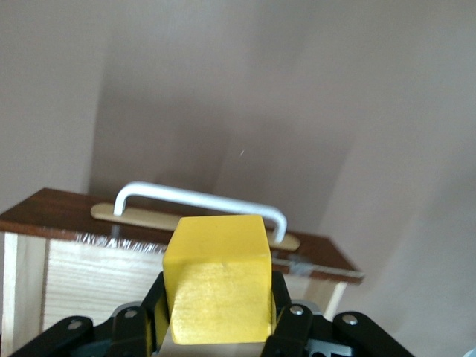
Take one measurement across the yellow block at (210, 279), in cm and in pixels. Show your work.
Actual size: about 5.0 cm
Edges: (164, 281), (270, 278)
Apparent size = sqrt((270 - 164)^2 + (281 - 278)^2) = 106 px
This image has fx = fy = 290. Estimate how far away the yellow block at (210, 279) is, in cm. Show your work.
Depth = focal length * actual size / apparent size = 290 * 5.0 / 106 = 13.7 cm
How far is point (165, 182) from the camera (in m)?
0.407
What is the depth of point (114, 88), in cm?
35.7
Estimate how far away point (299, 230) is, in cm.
46.2
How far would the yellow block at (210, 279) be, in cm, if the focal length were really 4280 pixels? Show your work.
Depth = focal length * actual size / apparent size = 4280 * 5.0 / 106 = 201.9 cm
